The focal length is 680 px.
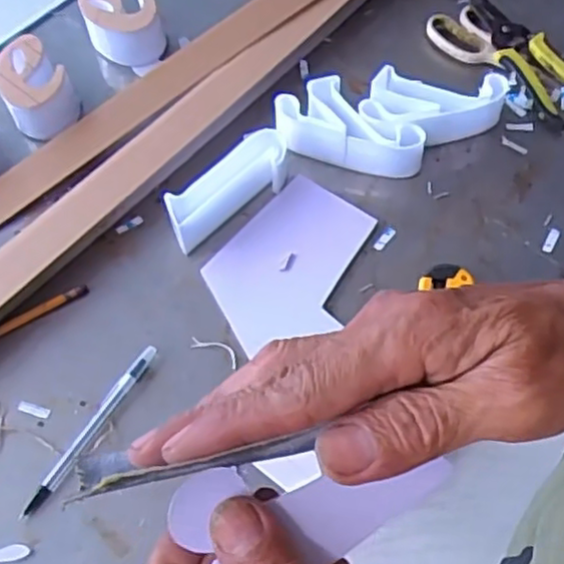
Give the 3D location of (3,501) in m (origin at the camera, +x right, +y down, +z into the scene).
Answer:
(-0.200, 0.158, 0.490)

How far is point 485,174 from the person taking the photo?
0.636 m

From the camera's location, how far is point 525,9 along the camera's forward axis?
74.6 centimetres

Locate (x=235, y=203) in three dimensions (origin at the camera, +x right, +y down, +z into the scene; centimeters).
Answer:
(-4.0, -6.8, 60.5)

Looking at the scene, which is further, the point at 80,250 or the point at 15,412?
the point at 80,250

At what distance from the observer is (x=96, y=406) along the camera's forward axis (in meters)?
0.526

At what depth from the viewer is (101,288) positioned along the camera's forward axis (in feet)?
1.898

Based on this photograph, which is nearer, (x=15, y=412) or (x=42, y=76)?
(x=15, y=412)

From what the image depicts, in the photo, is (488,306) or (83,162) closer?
(488,306)

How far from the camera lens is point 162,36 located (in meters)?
0.722

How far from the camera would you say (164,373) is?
538 millimetres

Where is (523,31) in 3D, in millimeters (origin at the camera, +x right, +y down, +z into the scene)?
(246, -255, 702)

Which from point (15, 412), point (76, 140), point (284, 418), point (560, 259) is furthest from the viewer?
point (76, 140)

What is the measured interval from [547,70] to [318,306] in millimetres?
349

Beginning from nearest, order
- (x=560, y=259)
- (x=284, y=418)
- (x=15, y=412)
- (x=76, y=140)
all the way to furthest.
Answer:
(x=284, y=418)
(x=15, y=412)
(x=560, y=259)
(x=76, y=140)

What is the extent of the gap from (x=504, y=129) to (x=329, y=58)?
190mm

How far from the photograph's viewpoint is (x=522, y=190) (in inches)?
24.48

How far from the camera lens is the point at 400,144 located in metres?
0.603

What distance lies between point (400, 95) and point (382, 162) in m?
0.065

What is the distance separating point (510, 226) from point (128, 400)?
1.168ft

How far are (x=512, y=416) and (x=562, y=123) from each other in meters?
0.529

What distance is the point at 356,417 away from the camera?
0.703 ft

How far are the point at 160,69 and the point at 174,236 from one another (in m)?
0.187
